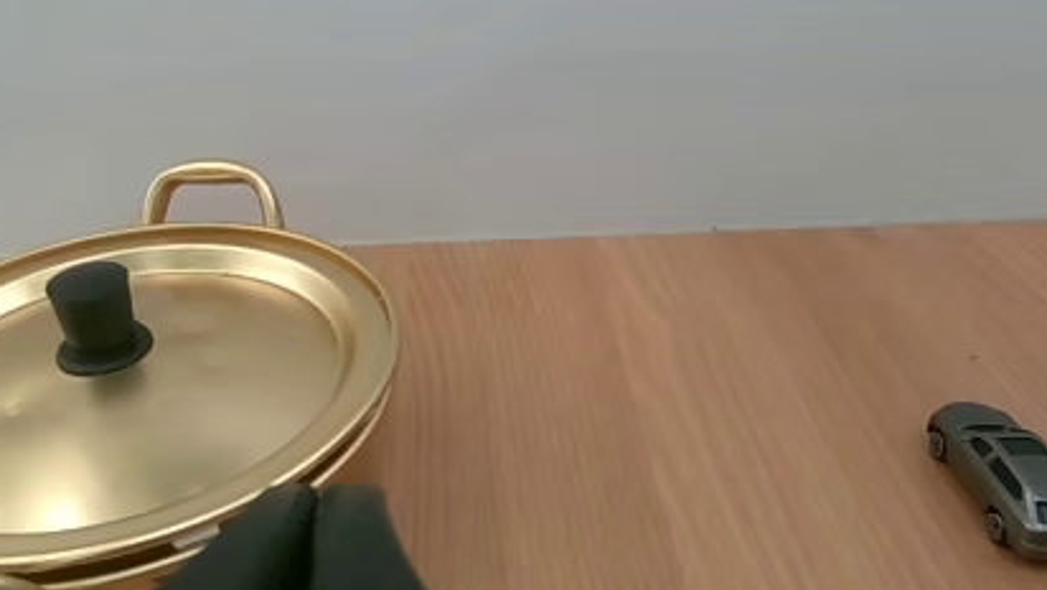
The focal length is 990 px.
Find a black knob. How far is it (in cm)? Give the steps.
Position in the image: (102, 321)
Endpoints: (91, 263), (107, 371)
Size in the image = sqrt((107 - 91)^2 + (371 - 263)^2) = 109 px
Real size ≈ 3.1 cm
Distance from the camera = focal length * real size / size in the image = 990 * 3.1 / 109 = 28.2 cm
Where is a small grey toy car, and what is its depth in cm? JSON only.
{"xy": [1020, 479], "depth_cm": 29.8}
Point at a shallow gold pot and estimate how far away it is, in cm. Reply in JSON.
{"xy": [95, 408], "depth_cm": 26.3}
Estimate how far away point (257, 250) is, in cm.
34.2
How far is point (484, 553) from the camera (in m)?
0.315
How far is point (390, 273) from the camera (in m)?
0.479
